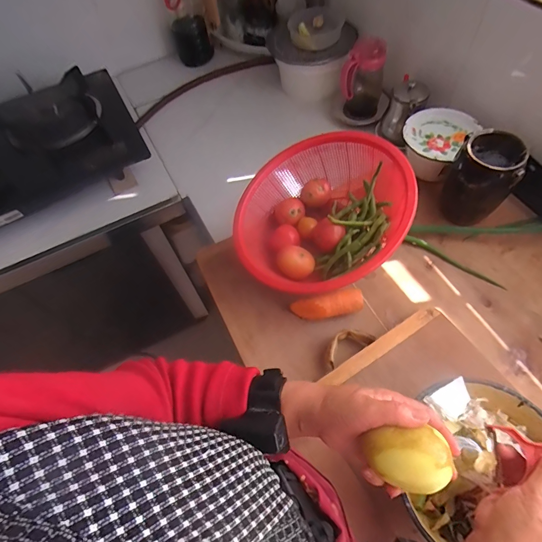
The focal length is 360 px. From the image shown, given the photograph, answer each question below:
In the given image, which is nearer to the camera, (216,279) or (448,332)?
(448,332)

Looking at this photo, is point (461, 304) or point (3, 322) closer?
point (461, 304)

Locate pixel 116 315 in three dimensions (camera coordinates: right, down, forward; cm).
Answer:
(-54.8, 16.0, 126.5)

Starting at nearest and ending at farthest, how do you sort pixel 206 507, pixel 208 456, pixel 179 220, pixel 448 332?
pixel 206 507
pixel 208 456
pixel 448 332
pixel 179 220

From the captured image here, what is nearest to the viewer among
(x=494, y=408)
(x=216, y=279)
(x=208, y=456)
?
(x=208, y=456)

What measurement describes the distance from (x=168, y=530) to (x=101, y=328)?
1195 mm

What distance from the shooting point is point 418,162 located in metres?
0.741

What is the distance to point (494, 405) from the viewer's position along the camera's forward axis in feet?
1.479

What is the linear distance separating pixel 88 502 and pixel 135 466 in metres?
0.030

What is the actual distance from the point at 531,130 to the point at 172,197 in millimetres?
752

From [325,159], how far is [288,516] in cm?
55.9

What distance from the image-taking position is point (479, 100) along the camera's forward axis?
0.734 m

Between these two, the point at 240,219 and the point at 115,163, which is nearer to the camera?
the point at 240,219

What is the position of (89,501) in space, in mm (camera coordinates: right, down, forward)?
(-87, 110, 170)

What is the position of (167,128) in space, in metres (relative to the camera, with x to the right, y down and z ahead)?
(-0.300, -0.414, 1.032)

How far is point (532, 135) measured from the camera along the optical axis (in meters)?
0.630

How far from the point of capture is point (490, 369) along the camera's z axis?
21.45 inches

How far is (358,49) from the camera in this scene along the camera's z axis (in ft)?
2.664

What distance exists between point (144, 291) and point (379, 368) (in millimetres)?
977

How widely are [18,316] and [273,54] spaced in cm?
105.5

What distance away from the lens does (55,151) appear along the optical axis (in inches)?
33.17

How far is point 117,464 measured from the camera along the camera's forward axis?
19.2cm

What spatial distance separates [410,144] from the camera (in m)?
0.715
